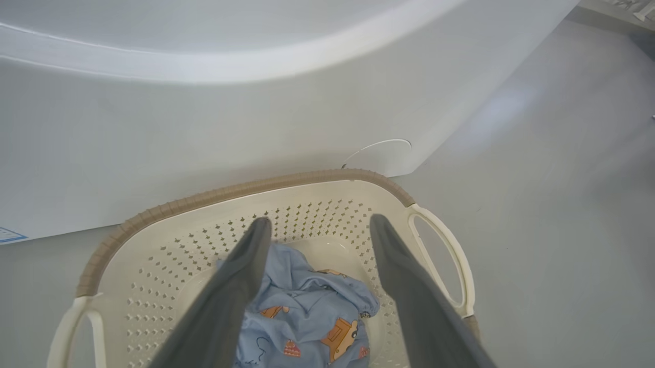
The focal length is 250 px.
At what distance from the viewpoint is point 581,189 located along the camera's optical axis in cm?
57.3

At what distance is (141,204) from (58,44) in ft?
0.582

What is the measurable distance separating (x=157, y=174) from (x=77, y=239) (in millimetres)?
196

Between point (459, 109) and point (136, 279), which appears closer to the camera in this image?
point (136, 279)

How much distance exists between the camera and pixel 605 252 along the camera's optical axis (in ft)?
1.606

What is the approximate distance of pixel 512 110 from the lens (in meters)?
0.664

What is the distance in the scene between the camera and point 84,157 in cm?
18.3

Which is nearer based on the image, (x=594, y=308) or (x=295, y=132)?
(x=295, y=132)

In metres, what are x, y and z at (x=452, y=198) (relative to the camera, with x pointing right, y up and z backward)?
(0.236, -0.044, -0.466)

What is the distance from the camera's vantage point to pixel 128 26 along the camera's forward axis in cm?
13.6

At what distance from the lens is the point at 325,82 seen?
0.196m

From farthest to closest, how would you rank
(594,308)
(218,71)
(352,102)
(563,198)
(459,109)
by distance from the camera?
(563,198) → (594,308) → (459,109) → (352,102) → (218,71)

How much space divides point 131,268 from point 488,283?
0.474 metres

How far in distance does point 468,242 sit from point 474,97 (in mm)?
263

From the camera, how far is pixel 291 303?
27.4 cm

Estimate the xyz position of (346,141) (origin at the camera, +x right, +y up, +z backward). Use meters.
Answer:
(0.023, 0.037, -0.281)

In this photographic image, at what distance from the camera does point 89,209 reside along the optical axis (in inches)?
9.54

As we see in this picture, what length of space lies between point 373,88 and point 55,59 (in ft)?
0.689

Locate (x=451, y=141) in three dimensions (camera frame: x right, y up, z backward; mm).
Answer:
(272, 73, -545)

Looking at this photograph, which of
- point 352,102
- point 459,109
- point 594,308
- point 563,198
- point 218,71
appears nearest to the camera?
point 218,71

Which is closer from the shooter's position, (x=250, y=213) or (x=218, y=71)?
(x=218, y=71)

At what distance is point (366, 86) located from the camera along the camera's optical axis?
0.691 feet

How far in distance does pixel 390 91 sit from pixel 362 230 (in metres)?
0.179
